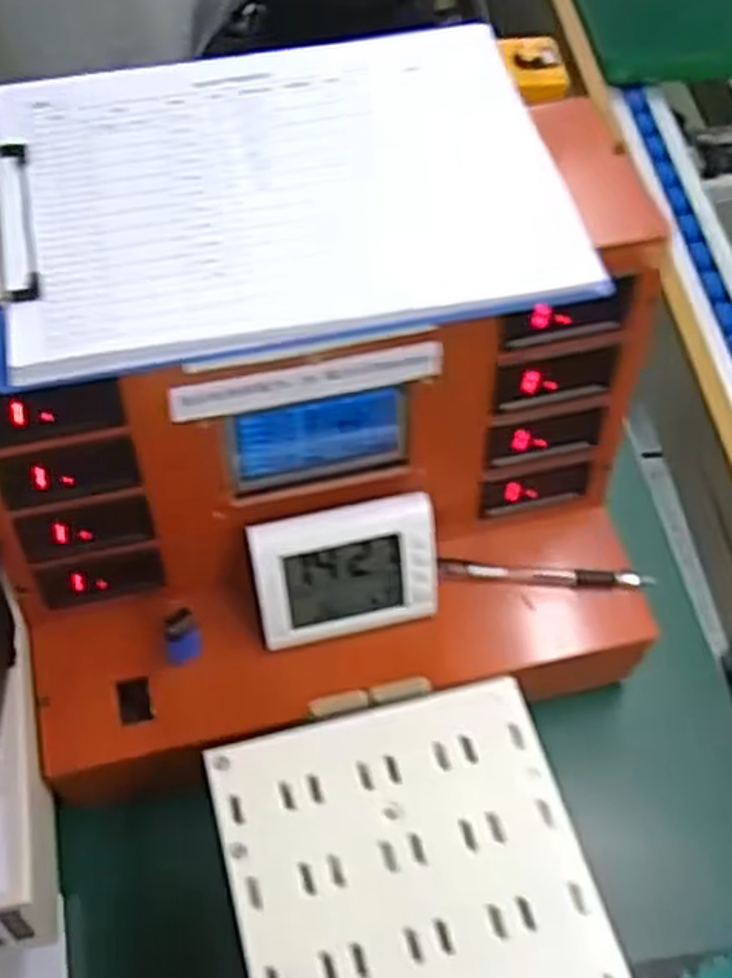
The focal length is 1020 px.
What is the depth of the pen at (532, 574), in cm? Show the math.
Opposite edges: (437, 570), (650, 582)
Real size parallel to the image plane: about 14.2 cm
Size in pixels = sqrt((650 - 437)^2 + (582 - 570)^2) = 213 px
Distance from the camera = focal length * real size / size in pixels = 1020 * 14.2 / 213 = 68.0 cm
